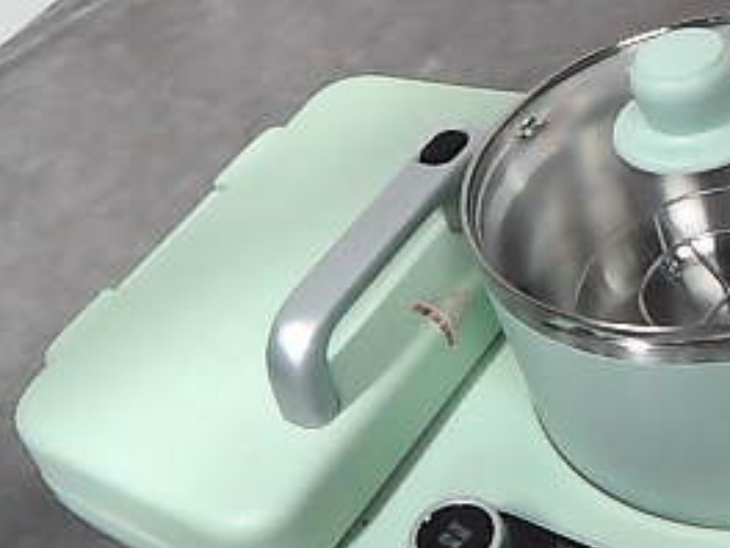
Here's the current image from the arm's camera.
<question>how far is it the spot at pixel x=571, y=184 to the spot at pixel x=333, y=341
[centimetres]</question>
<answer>10.3 centimeters</answer>
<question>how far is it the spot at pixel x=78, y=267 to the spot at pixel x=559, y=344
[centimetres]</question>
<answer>43.2 centimeters</answer>
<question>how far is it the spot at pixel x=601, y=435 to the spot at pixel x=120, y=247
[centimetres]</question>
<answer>41.2 centimeters</answer>
